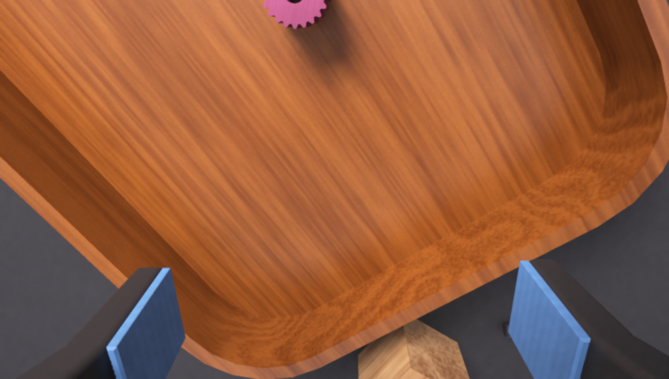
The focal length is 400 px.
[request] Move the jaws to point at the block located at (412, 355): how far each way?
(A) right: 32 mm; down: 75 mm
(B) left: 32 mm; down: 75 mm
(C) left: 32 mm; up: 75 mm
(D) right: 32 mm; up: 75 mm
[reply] A
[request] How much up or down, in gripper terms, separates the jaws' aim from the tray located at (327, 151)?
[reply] up: 11 mm
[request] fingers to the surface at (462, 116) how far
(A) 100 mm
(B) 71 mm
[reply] A
